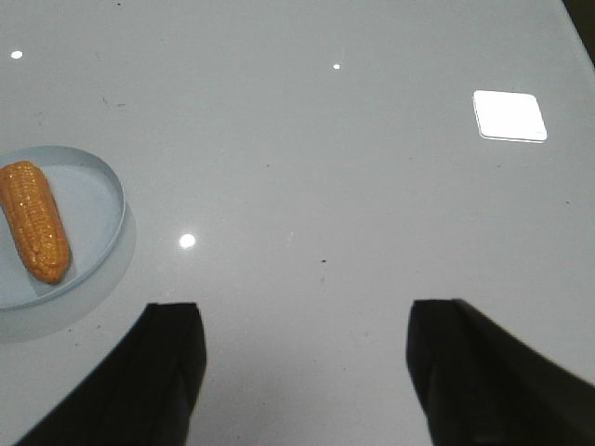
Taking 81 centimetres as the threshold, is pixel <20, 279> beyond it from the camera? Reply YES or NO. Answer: NO.
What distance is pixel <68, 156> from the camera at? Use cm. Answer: 49.9 centimetres.
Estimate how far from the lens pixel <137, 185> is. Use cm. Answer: 48.7 centimetres.
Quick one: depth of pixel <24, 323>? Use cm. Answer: 40.0 centimetres.
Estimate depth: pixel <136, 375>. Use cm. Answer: 8.7 centimetres.
